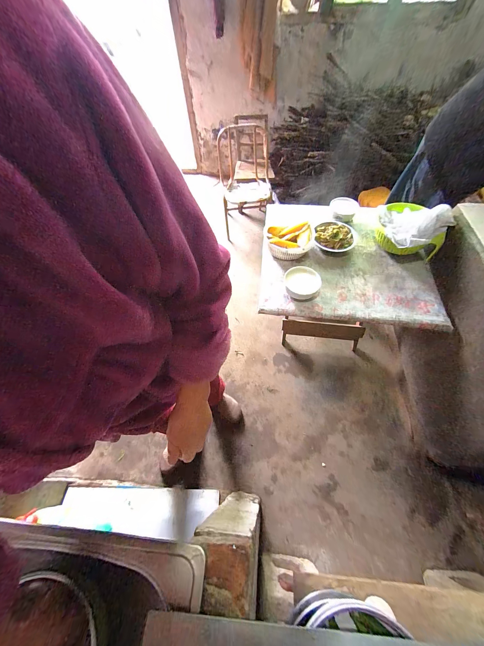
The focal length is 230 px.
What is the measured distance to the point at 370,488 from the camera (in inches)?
40.42

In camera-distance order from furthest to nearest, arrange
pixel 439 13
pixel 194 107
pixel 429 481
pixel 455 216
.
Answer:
1. pixel 194 107
2. pixel 439 13
3. pixel 429 481
4. pixel 455 216

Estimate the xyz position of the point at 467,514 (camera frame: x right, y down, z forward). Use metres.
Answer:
(0.890, 0.755, 0.926)

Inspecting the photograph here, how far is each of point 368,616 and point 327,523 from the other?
0.560 m

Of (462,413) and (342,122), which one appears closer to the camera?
(462,413)

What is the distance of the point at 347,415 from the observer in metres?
1.163

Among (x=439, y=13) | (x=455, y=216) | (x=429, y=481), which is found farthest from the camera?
(x=439, y=13)

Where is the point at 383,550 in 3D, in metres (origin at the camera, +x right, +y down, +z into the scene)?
(0.561, 0.902, 0.931)

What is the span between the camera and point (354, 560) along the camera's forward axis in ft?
2.982

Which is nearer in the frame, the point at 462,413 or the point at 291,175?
the point at 462,413

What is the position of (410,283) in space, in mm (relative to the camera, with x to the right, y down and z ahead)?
(664, -156, 921)

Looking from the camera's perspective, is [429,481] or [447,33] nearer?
[429,481]

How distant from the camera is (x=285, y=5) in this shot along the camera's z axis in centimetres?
138.7

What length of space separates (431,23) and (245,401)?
2.380m

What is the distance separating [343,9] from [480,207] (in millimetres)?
1397

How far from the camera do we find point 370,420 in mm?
1155

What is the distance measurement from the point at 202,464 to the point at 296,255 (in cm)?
100.4

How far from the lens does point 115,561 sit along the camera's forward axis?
0.403m

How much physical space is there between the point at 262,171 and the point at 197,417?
1926mm

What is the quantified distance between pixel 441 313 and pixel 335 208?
2.042 ft

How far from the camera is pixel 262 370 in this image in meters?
1.285

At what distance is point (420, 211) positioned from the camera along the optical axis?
0.900m

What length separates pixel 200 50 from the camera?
5.265 ft
